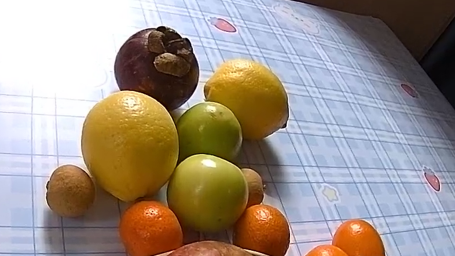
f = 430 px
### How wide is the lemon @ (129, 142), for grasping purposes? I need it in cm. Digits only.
5.3

